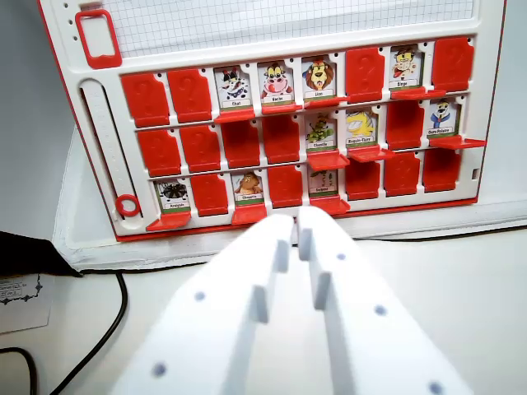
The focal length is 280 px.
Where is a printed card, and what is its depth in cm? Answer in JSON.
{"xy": [20, 300], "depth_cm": 25.2}
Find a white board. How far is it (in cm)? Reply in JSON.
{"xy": [99, 164], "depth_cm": 22.7}
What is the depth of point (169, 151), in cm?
22.6
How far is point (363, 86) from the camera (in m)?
0.215
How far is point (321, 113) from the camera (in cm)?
22.4
